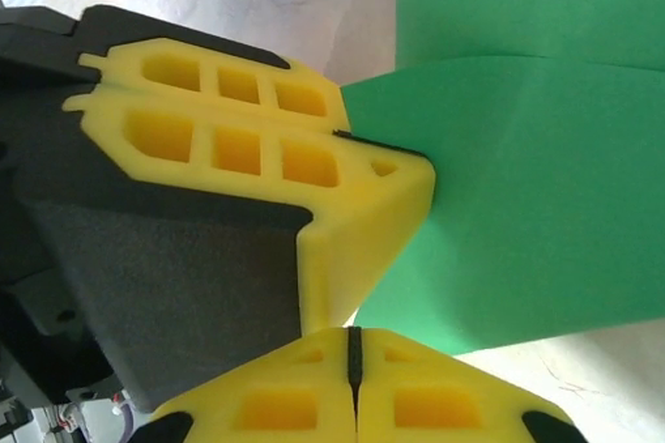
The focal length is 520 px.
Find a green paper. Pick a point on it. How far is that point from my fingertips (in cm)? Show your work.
Where the fingertips would meet: at (356, 356), depth ~ 9.3 cm
Green paper: at (605, 190), depth ~ 7.8 cm
Ahead = object depth - fingertip depth = 7.8 - 9.3 = -1.5 cm
Right of the fingertips ~ 3.8 cm
Down from the fingertips ~ -3.1 cm
Straight-line distance = sqrt(ahead**2 + right**2 + down**2) = sqrt((-1.5)**2 + 3.8**2 + (-3.1)**2) = 5.1 cm
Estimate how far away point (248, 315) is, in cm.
8.1
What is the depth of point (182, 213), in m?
0.067
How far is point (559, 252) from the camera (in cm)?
8.6
